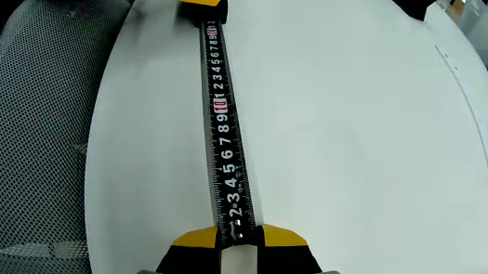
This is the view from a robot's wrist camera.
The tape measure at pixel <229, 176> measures 2.4 cm across.
